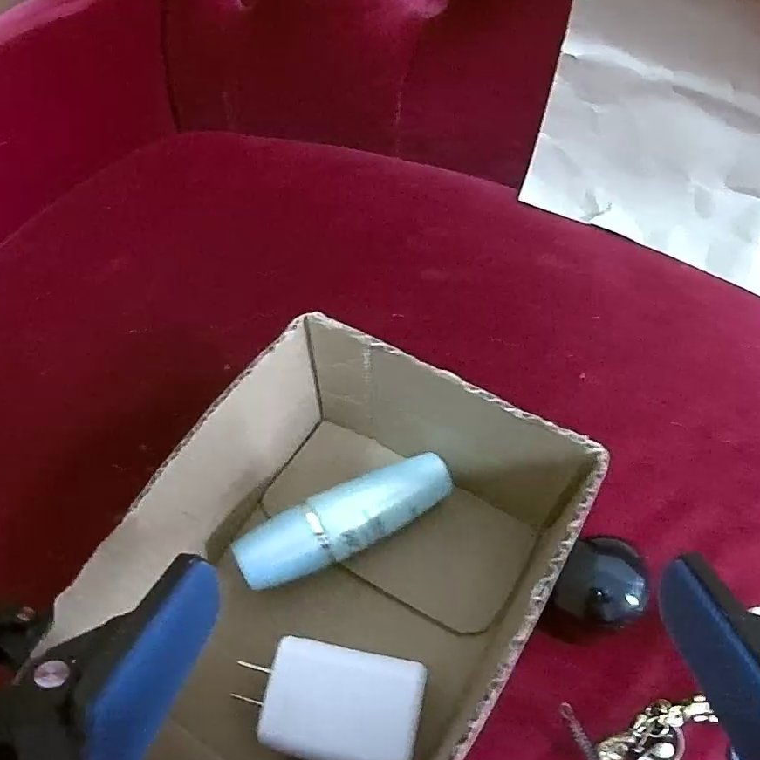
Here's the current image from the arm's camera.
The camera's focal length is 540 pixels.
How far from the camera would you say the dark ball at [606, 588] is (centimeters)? 17.2
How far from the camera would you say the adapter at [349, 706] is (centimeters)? 15.0
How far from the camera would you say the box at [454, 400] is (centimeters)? 18.4
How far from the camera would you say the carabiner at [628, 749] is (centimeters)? 16.6
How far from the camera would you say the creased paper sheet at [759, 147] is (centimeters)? 29.0
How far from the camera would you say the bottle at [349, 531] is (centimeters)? 18.8
